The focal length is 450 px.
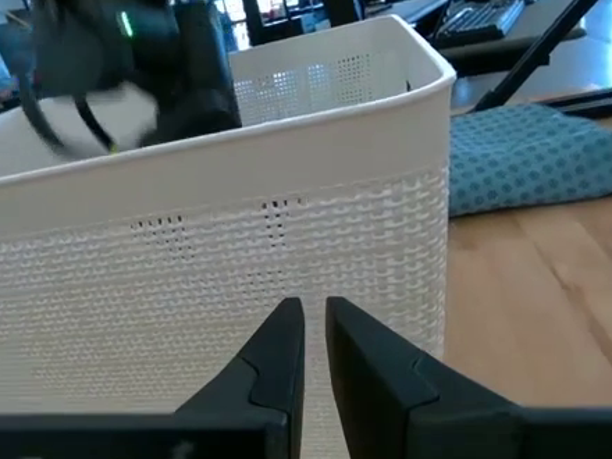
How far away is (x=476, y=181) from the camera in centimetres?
47.8

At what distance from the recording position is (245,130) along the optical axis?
5.21 inches

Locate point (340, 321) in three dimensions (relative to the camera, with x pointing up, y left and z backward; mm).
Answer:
(-19, -7, -91)

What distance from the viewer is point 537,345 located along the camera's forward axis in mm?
325

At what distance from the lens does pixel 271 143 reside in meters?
0.13

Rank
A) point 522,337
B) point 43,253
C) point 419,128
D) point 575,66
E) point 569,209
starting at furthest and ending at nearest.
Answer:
point 575,66 → point 569,209 → point 522,337 → point 43,253 → point 419,128

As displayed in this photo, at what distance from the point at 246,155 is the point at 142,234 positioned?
0.05 metres

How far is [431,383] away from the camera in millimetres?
66

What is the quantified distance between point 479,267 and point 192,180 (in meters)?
0.33

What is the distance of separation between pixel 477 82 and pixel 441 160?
954 mm

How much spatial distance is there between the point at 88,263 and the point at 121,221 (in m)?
0.03

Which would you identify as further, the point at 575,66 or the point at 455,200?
the point at 575,66

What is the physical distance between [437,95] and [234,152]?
0.201 feet

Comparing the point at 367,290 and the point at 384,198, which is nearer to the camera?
the point at 384,198

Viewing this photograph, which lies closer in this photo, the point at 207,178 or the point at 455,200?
the point at 207,178

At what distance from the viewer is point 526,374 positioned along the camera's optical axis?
1.000 ft

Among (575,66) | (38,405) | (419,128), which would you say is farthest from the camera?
(575,66)

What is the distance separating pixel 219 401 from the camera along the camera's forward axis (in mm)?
59

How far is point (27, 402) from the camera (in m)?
0.22

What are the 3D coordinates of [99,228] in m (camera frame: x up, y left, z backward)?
(0.000, 0.074, -0.156)

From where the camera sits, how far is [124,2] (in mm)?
244

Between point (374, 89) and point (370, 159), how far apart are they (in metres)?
0.28

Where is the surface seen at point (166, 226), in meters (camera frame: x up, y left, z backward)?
(0.001, 0.049, -0.153)
